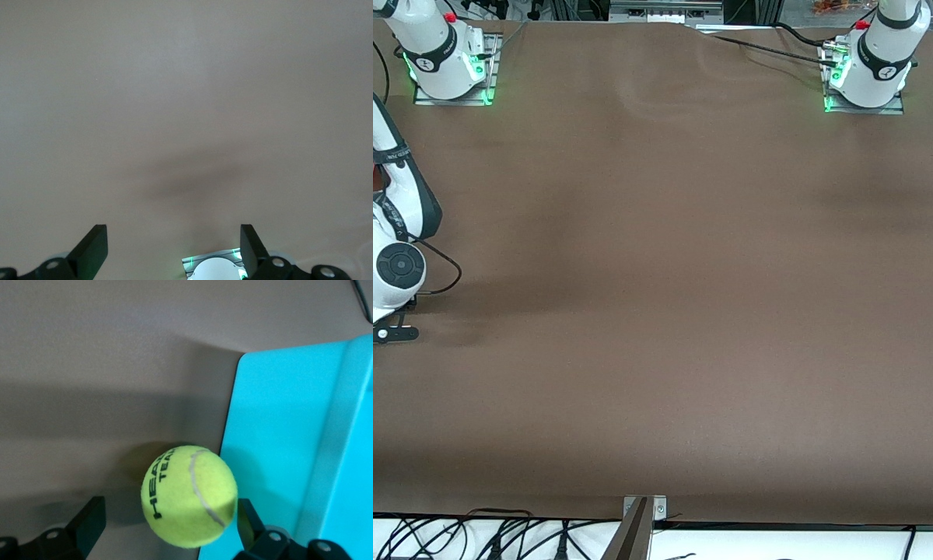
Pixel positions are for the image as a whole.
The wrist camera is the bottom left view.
**In the wrist image, what vertical offset does the blue bin seen at column 291, row 426 have from the end effector's pointing axis?**
up 5.7 centimeters

**Along the viewing direction, how far away is the tennis ball seen at column 189, row 496?**
13.3 centimeters

**How far left or right of the fingertips is the blue bin seen at column 291, row 426?**
right 8.2 centimeters

**I'm aiming for the tennis ball seen at column 189, row 496: left or right from here?**
right

**Measure how far the tennis ball seen at column 189, row 496 sits above or below the gripper's centerline in the wrist view.**
up 1.9 centimeters

